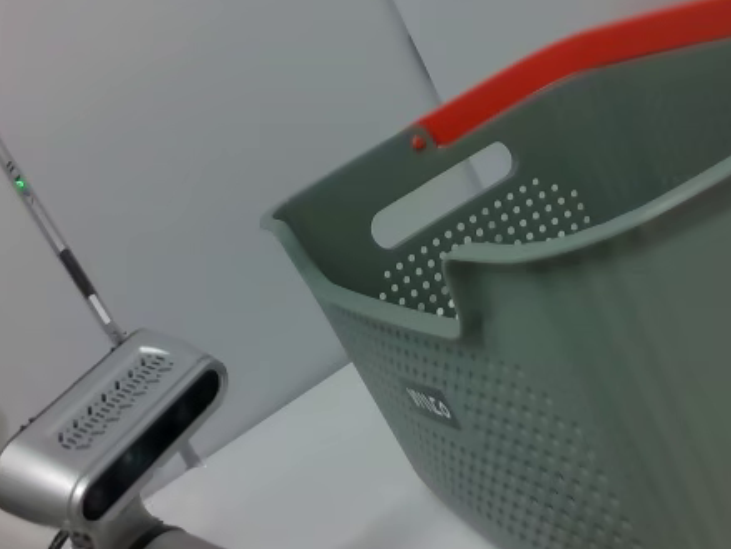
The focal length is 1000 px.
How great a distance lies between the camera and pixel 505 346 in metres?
0.371

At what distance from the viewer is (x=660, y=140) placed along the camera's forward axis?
0.634 metres

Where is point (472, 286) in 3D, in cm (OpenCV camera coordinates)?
(3.8, 0.4, 36.0)

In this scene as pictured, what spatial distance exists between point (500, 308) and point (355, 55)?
59.4 cm

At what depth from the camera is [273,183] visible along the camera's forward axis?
89.2 cm

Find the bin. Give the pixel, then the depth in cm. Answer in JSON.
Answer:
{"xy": [633, 376], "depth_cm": 32.8}

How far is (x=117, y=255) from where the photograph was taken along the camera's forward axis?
851 mm

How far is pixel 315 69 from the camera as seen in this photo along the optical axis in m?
0.894

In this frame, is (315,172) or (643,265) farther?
(315,172)

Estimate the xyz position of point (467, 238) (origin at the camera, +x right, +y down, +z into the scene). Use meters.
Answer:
(0.068, -0.024, 0.671)

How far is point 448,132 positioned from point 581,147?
92mm

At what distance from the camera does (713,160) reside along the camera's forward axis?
0.601m

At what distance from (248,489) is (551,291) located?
502 mm

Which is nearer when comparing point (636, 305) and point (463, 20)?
point (636, 305)

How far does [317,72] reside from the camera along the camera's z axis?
2.936 feet

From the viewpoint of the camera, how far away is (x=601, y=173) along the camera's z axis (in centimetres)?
68.1

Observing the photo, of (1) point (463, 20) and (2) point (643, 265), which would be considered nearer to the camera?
(2) point (643, 265)

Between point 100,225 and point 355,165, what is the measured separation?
29.6 centimetres
